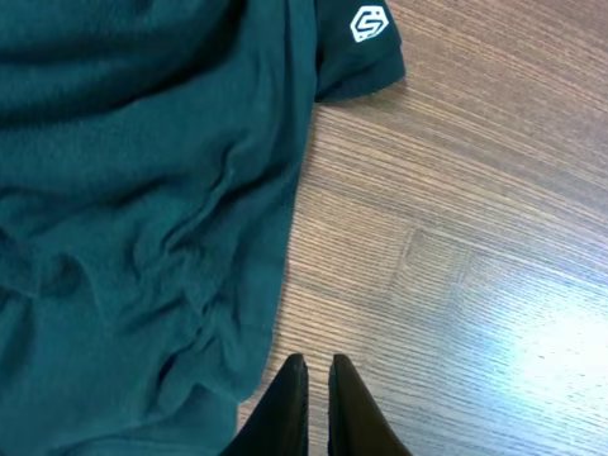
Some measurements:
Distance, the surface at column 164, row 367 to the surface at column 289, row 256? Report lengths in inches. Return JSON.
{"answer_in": 3.1}
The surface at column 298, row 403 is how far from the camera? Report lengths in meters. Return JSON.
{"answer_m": 0.070}
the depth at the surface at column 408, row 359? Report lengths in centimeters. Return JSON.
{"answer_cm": 22.2}
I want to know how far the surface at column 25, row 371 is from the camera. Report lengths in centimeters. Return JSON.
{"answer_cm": 17.8}
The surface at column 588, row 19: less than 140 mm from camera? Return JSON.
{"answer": false}
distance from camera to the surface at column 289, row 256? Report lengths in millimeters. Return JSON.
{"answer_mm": 213}
